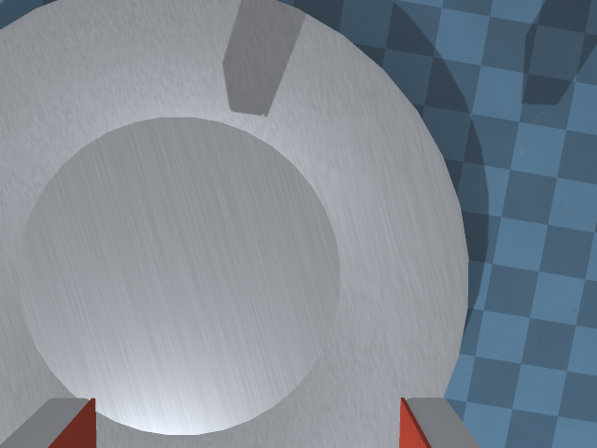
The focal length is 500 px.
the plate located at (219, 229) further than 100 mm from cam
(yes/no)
yes

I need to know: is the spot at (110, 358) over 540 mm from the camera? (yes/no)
no

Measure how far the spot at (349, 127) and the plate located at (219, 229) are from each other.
approximately 73 mm

